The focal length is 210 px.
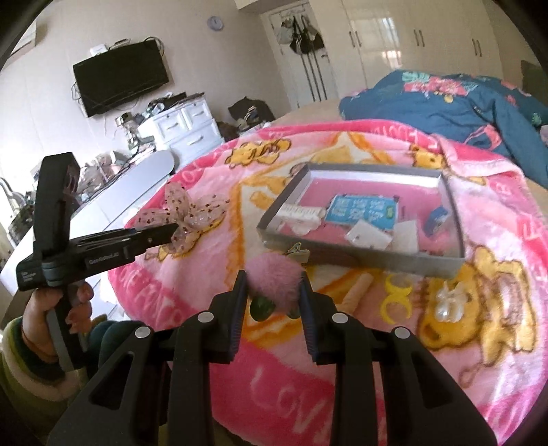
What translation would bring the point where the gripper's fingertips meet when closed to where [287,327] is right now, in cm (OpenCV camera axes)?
(1.6, 7.9, 9.1)

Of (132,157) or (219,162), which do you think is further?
(132,157)

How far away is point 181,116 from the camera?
130.8 cm

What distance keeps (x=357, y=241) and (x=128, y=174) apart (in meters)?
1.29

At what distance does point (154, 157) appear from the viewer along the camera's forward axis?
45.63 inches

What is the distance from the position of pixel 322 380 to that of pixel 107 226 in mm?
1301

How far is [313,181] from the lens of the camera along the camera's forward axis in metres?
0.46

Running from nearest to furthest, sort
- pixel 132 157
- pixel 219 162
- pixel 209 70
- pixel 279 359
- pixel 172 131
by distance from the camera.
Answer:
pixel 279 359 < pixel 219 162 < pixel 132 157 < pixel 172 131 < pixel 209 70

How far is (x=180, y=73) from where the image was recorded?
1464 mm

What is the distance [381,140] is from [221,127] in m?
1.53

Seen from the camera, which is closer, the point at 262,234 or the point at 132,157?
the point at 262,234

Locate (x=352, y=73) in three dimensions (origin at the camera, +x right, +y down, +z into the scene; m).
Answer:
(0.968, -1.841, 1.922)

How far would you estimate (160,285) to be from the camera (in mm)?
325

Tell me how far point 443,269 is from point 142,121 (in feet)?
5.91

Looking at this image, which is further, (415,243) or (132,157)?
(132,157)

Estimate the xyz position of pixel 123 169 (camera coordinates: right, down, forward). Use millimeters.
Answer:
(-998, -371, 1120)

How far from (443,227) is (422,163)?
0.697ft

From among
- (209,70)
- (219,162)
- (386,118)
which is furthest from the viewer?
(209,70)

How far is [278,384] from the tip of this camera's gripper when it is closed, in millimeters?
133

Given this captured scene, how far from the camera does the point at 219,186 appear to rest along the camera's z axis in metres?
0.56

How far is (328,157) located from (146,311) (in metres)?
0.55

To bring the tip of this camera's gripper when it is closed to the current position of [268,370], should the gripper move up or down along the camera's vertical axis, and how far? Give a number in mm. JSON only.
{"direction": "down", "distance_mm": 118}

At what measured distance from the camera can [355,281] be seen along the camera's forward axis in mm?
242

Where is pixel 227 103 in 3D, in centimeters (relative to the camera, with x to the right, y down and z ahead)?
(-50.8, -139.1, 207.9)

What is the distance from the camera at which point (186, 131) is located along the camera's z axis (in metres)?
1.38

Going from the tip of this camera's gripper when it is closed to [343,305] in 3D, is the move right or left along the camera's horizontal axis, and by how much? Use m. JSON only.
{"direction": "right", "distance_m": 0.078}

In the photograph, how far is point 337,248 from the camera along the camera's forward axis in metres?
0.26
